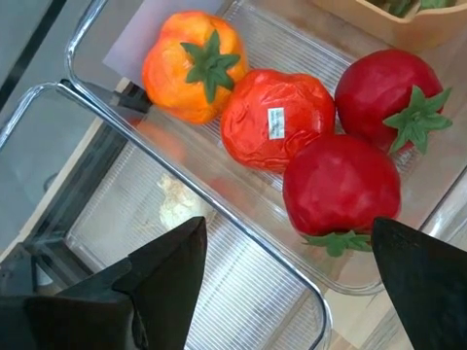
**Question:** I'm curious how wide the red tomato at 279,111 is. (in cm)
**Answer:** 7.7cm

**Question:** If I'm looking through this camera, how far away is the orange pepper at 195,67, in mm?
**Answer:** 215mm

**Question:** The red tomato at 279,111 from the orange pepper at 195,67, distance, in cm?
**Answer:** 6.7cm

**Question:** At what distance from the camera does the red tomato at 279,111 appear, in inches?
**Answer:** 7.9in

